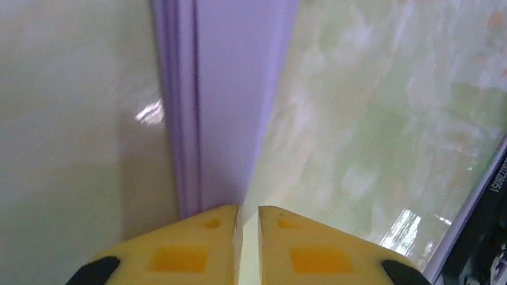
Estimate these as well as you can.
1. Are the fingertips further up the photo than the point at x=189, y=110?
No.
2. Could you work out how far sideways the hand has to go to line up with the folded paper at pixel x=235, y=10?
Around 0.3cm left.
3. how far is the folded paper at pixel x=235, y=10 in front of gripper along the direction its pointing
I'd say 0.6cm.
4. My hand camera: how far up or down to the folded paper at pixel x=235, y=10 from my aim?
A correction of 5.0cm up.
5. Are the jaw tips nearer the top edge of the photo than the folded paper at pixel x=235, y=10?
No.
